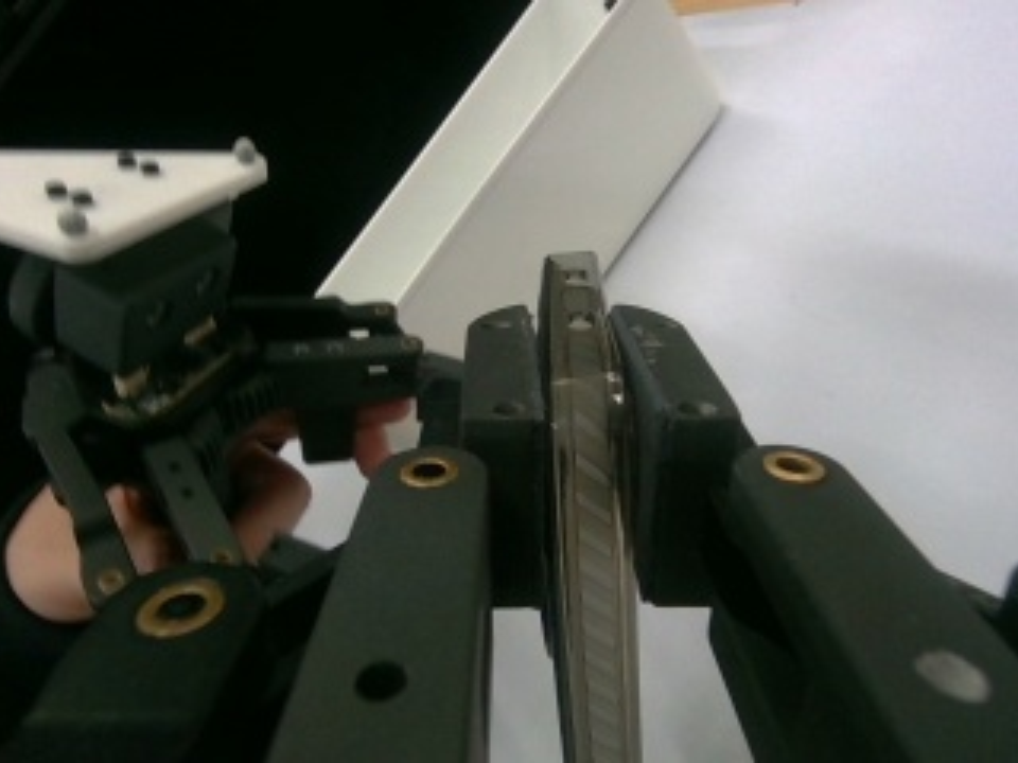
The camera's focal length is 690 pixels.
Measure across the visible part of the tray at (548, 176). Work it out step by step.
Physical size ≈ 12.5 cm
Edges: (450, 115), (621, 243)
Size in the image = √((621 − 450)² + (243 − 115)²) = 214 px
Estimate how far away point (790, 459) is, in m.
0.075
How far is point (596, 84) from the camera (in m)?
0.332
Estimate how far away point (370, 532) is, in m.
0.066
